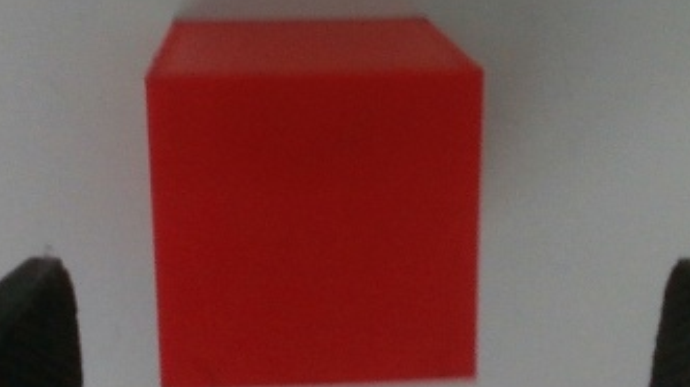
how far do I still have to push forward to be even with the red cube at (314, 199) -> Around 2 cm to go.
